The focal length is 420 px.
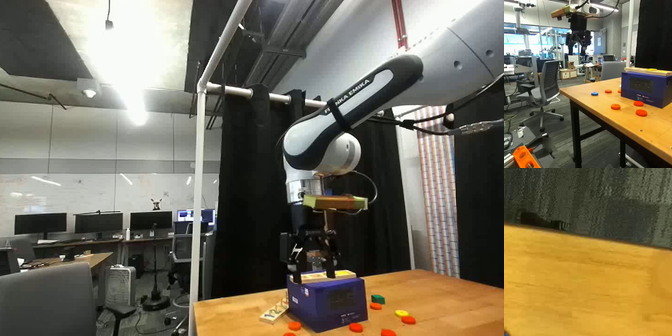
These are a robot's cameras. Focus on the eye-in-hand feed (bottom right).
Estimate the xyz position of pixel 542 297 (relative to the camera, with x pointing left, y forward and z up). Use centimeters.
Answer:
(4.0, 37.1, -4.0)

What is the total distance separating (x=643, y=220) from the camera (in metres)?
1.338

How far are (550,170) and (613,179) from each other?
0.615ft

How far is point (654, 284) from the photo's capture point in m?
0.396

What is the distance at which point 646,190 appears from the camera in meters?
1.321

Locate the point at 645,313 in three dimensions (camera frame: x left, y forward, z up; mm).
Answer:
(-49, 400, -55)

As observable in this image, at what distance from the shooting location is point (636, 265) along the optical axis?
38.8 cm

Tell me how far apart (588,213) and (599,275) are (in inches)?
36.01

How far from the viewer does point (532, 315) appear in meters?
0.372

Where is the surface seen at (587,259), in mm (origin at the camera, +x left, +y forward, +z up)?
(2, 375, -6)

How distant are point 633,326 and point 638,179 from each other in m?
0.955

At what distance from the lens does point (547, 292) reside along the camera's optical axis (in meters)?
0.371

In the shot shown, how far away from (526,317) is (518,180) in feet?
2.918

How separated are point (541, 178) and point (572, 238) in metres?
0.889

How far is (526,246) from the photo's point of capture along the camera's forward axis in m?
0.358

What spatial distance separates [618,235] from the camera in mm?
1325

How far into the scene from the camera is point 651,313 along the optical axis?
40.1 centimetres
